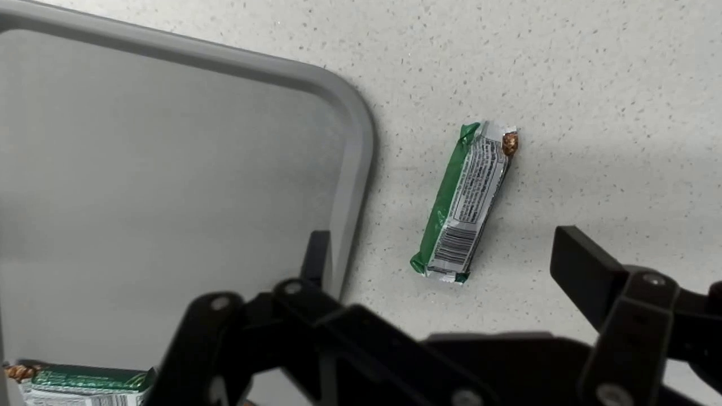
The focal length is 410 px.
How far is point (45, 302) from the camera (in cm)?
35.6
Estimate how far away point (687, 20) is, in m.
0.29
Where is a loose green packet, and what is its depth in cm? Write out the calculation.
Position in the image: (462, 206)
Opposite edges: (436, 278), (494, 124)
Size in the image = √((494 - 436)² + (278 - 124)²) = 165 px
Real size ≈ 13.2 cm
Depth = focal length × real size / size in the image = 410 × 13.2 / 165 = 32.8 cm
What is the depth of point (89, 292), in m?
0.35
